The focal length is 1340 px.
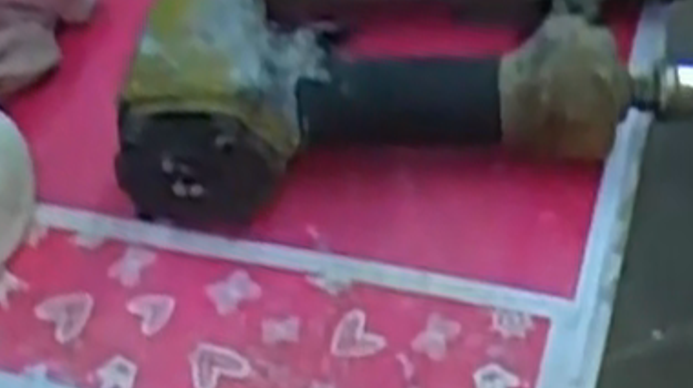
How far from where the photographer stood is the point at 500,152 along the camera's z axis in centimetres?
53.5

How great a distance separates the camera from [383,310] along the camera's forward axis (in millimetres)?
506

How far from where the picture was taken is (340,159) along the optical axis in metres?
0.534

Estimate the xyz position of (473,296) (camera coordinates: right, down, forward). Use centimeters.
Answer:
(4.8, 3.9, 50.9)

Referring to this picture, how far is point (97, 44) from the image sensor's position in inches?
24.91

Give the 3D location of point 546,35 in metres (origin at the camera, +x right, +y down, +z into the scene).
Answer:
(0.078, -0.062, 0.530)

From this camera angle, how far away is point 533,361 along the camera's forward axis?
0.485 meters

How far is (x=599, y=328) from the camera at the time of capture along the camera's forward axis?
49.5 centimetres

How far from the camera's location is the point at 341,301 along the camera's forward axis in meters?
0.503

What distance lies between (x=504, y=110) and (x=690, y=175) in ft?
2.469

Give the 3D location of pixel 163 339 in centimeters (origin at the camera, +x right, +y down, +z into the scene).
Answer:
(-6.9, 5.5, 50.1)

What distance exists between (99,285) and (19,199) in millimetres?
48

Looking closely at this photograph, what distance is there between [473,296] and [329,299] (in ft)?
0.180

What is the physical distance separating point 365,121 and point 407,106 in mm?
18

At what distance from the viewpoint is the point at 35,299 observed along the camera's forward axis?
1.718ft

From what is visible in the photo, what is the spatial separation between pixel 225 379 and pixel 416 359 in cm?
7.1

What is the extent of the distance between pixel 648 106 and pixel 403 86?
9.6 centimetres

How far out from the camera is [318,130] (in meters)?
0.530
